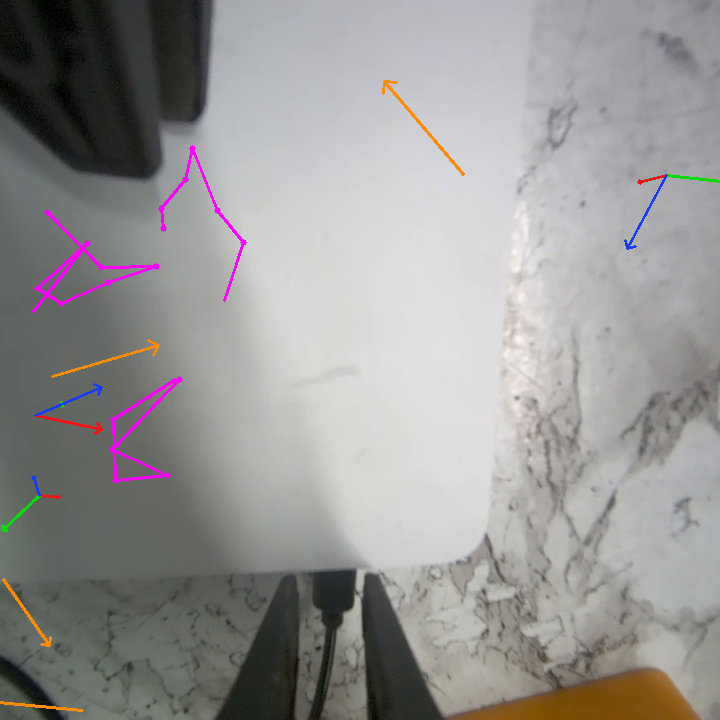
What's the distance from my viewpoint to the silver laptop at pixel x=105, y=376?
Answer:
Estimated at 2.9 inches.
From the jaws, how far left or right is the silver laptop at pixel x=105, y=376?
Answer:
Close to 1.6 inches left.
